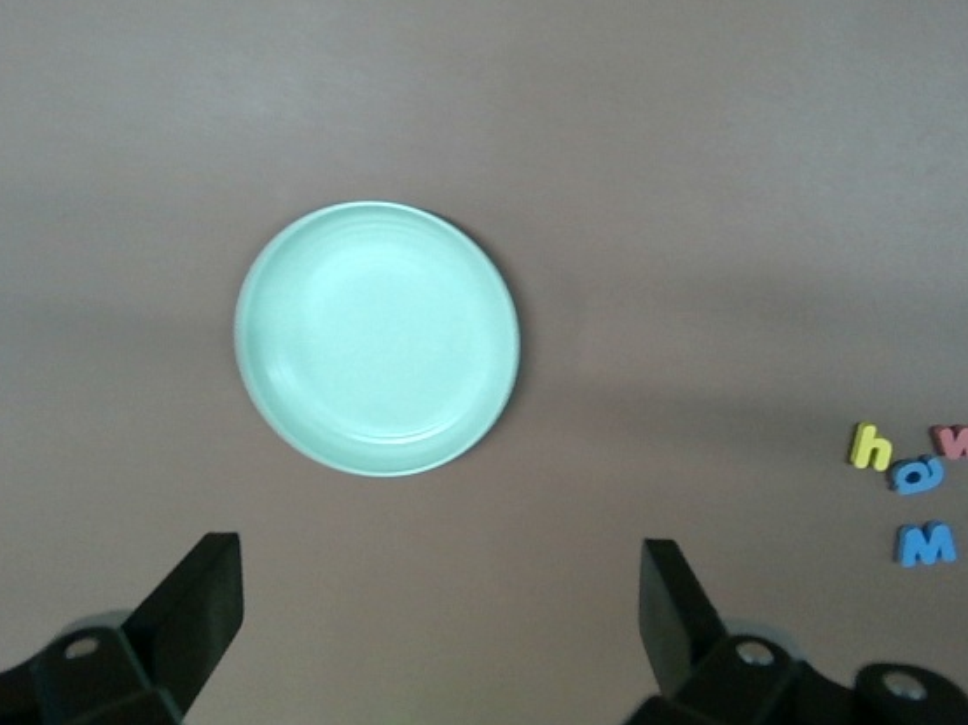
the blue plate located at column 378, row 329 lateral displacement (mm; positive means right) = -69
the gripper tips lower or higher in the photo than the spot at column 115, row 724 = higher
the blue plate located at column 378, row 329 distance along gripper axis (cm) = 33.5
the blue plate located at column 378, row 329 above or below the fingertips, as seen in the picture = above
